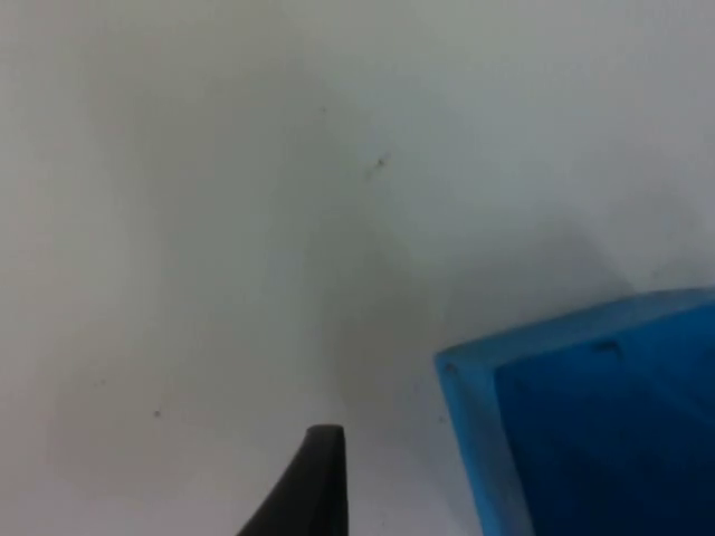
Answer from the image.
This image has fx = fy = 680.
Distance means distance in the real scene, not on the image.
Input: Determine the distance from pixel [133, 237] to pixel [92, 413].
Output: Just about 3.7 cm.
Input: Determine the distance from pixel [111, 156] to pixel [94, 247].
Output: Just about 2.0 cm.
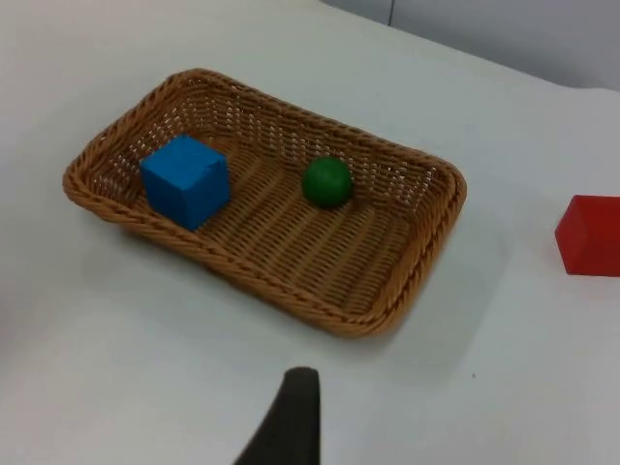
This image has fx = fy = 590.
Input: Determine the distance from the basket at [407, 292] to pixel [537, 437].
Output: Just about 13.2 cm.
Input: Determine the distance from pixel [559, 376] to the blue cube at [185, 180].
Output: Just about 32.0 cm.
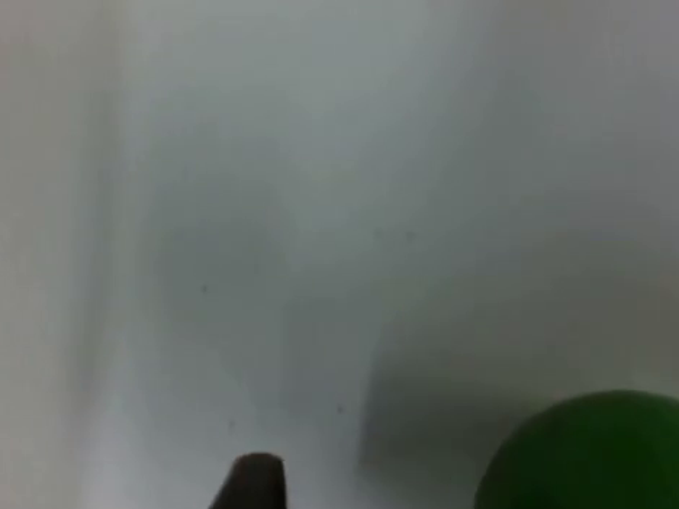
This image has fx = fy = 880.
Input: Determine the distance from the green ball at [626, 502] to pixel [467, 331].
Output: Just about 4.1 cm.
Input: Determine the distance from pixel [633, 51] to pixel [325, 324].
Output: Just about 6.4 cm.
